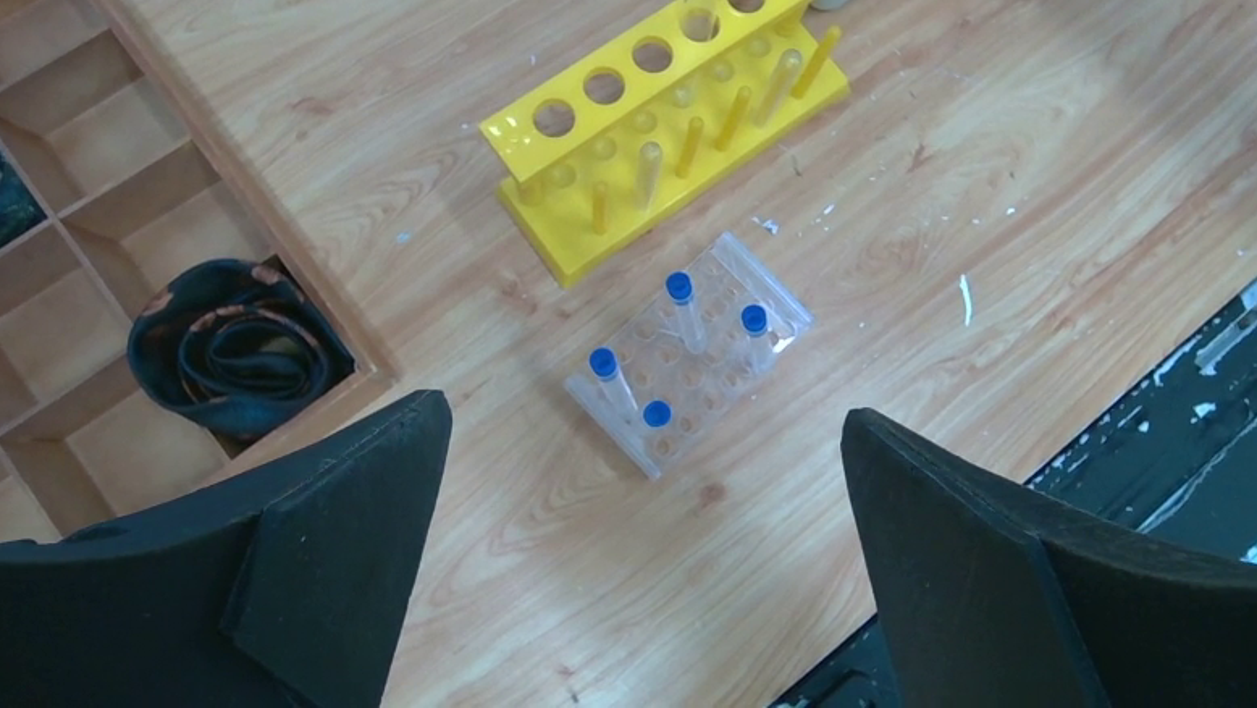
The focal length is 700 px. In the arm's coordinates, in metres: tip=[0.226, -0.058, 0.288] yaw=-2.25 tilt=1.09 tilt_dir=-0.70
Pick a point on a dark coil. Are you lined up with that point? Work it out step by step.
Dark coil: pixel (236, 356)
Spot straight below the gripper: (628, 456)
Gap right in the image ~ -0.209 m
Gap up in the image ~ 0.046 m
Image right, in the arm's axes = (cos(yaw), sin(yaw)) = (cos(-2.25), sin(-2.25)) = (-0.628, -0.778)
Image up, in the arm's axes = (-sin(yaw), cos(yaw)) = (0.778, -0.628)
Move = gap right * image right + gap up * image up = -0.209 * (-0.628, -0.778) + 0.046 * (0.778, -0.628) = (0.167, 0.134) m
Target = tip + move = (0.226, -0.058) + (0.167, 0.134) = (0.393, 0.076) m
Length of the move = sqrt(0.167**2 + 0.134**2) = 0.214 m
Lined up (within 0.02 m)? 0.214 >= 0.02, so no
